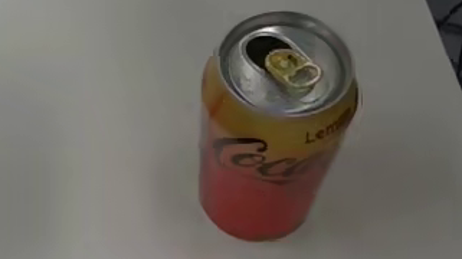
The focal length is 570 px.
Set the gripper width for the can: how wide is it?
Answer:
6 cm
What's the distance to the can from the camera position?
Answer:
22 cm
